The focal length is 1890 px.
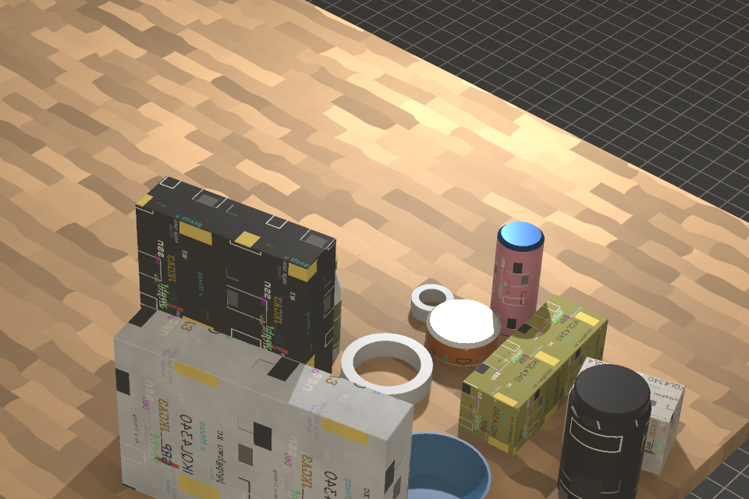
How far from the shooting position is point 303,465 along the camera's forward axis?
5.979 feet

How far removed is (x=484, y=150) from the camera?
247.4 cm

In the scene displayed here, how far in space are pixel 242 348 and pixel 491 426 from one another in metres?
0.33

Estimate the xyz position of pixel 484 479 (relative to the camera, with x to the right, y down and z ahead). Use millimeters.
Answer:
(114, 239, 1962)

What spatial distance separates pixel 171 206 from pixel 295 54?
792 millimetres

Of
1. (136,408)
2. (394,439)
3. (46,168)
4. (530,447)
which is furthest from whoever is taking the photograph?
(46,168)

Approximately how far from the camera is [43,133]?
246.7 cm

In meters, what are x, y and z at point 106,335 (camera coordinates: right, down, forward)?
(-0.306, 0.098, 2.159)

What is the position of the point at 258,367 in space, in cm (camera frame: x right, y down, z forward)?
(-11.1, 11.4, 182.1)

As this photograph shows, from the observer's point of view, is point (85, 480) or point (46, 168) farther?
point (46, 168)

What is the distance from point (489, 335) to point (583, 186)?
0.37 meters

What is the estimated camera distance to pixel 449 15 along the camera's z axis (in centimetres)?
388.9

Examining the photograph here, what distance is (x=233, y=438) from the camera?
1849mm

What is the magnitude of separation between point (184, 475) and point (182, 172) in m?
0.59

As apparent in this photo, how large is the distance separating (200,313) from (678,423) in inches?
21.04

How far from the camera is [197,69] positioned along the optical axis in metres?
2.60

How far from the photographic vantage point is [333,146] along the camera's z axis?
246.8cm

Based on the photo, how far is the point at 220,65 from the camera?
8.560ft

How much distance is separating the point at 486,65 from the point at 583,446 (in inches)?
75.76

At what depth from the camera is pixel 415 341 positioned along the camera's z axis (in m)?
2.14

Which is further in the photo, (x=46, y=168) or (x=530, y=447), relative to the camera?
(x=46, y=168)

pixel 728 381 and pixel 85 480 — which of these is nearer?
pixel 85 480

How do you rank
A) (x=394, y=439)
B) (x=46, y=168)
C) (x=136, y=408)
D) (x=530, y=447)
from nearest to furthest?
(x=394, y=439), (x=136, y=408), (x=530, y=447), (x=46, y=168)
